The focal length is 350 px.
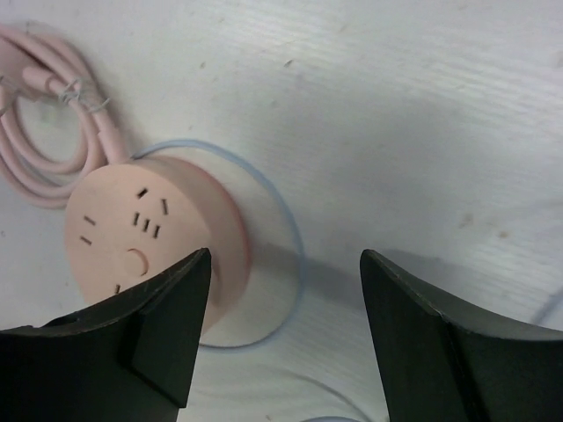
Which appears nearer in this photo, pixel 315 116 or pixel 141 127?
pixel 315 116

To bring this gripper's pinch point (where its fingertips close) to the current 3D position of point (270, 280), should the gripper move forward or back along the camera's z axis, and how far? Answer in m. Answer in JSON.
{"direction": "forward", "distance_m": 0.034}

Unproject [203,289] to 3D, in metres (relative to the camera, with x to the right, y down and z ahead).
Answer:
(-0.034, 0.029, 0.137)

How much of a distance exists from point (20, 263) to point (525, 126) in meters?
0.322

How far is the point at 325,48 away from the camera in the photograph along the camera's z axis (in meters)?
0.145

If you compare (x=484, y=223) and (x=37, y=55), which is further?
(x=37, y=55)

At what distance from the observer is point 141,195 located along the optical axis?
0.530 ft

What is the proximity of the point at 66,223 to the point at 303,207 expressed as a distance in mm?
128

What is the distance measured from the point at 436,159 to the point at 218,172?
0.339 ft

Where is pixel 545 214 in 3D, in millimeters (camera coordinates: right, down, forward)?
(100, -1, 133)

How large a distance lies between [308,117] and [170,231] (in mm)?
82

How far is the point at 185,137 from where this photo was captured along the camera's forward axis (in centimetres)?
17.9

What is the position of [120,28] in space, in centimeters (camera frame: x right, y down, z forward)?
(-8.7, -9.7, 17.6)

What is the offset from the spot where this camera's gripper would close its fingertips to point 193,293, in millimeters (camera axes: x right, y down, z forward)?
(-33, 10, -25)

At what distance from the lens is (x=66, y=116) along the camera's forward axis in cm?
20.2

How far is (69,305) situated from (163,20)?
20.3cm

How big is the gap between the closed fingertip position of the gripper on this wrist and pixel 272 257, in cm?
3.1

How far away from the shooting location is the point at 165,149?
18.5cm

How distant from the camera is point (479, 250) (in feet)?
0.474

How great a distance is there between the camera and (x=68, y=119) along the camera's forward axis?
203 mm

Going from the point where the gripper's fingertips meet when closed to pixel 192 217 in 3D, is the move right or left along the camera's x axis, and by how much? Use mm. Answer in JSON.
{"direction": "left", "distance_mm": 41}

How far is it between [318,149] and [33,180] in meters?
0.192

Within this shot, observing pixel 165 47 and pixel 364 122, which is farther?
pixel 165 47

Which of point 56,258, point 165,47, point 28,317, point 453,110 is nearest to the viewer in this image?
point 453,110

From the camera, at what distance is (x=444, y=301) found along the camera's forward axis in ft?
0.291

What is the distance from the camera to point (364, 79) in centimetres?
14.3

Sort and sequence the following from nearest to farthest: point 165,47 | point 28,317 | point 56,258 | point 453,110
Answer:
point 453,110 < point 165,47 < point 56,258 < point 28,317
